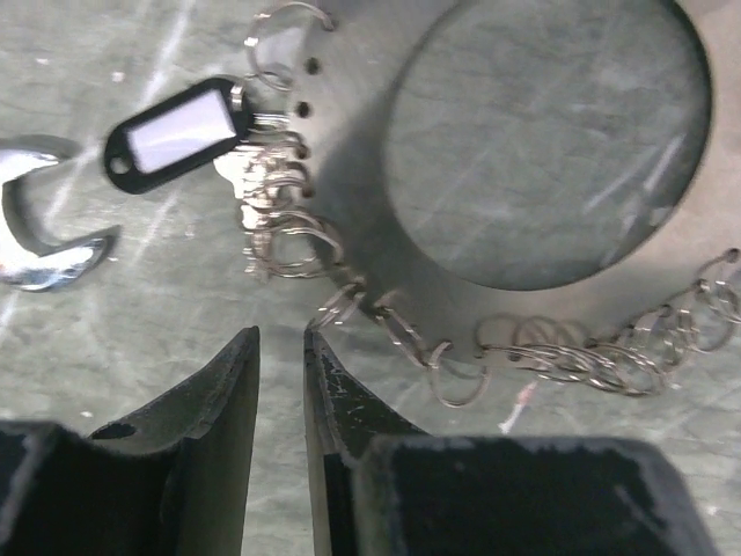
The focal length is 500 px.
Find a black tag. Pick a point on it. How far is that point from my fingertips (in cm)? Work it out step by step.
Where the fingertips would meet: pixel (280, 340), depth ≈ 14.9 cm
Black tag: pixel (191, 127), depth ≈ 14.5 cm
Forward = object depth - fingertip depth = 14.5 - 14.9 = -0.4 cm
Right of the fingertips ≈ -2.6 cm
Down from the fingertips ≈ -6.2 cm
Distance = sqrt(forward^2 + right^2 + down^2) = sqrt((-0.4)^2 + (-2.6)^2 + (-6.2)^2) = 6.7 cm
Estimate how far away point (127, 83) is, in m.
0.145
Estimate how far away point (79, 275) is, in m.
0.163
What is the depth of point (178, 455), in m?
0.061
